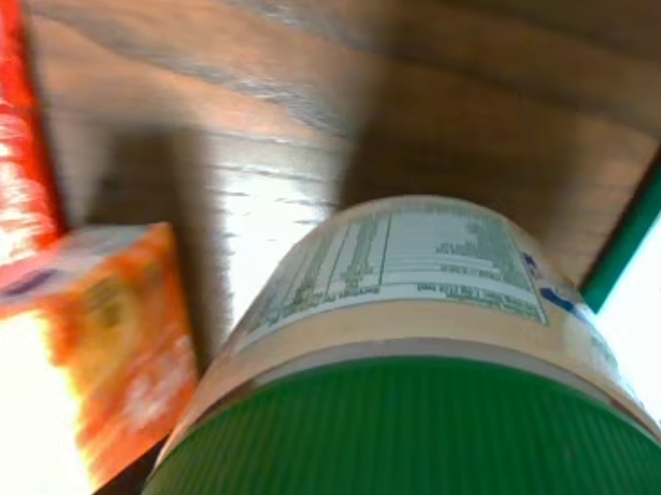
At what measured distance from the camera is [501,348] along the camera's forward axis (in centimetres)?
6.6

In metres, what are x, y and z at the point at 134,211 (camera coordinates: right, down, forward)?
(-0.049, -0.009, 0.154)

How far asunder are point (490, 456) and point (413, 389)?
0.011m

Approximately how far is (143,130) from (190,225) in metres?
0.025

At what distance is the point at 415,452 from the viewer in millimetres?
54

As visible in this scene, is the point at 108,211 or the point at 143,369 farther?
the point at 108,211

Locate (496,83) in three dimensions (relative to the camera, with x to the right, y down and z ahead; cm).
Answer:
(3.8, -3.7, 13.0)

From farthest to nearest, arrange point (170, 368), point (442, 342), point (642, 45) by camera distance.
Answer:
point (170, 368) → point (642, 45) → point (442, 342)

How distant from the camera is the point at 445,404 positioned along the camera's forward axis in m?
0.059

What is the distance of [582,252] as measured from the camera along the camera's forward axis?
0.140 m

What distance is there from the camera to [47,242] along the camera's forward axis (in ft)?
0.499

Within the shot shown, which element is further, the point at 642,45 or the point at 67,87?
the point at 67,87

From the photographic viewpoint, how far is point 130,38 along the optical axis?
0.139 meters

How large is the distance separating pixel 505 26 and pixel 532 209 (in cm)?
4.3

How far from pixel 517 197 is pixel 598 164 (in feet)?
0.067

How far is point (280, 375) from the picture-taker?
0.224 feet

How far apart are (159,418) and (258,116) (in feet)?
0.242

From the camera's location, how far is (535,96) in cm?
13.0

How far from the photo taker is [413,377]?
62 millimetres

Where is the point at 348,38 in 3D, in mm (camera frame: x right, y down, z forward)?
(4, -47, 132)

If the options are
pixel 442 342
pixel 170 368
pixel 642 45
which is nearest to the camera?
pixel 442 342
